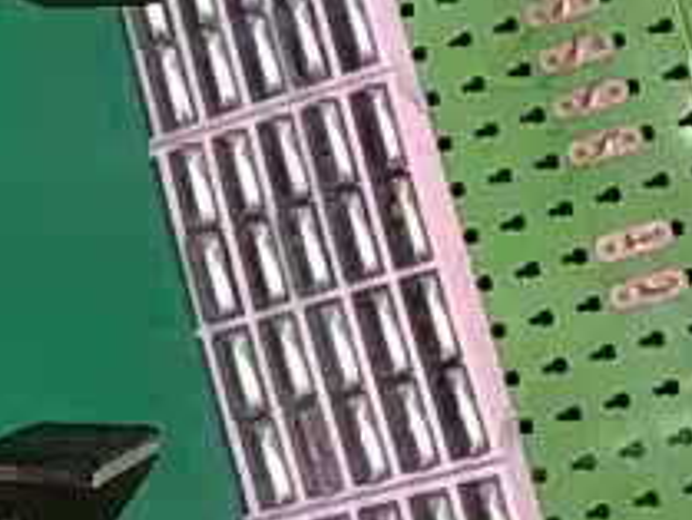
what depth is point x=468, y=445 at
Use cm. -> 57.7 centimeters.
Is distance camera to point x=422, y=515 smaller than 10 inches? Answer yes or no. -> No.
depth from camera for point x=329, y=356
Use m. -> 0.608 meters.
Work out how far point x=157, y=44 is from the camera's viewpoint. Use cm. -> 65.1 centimeters.
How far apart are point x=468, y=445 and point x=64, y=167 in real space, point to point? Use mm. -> 365 millimeters.
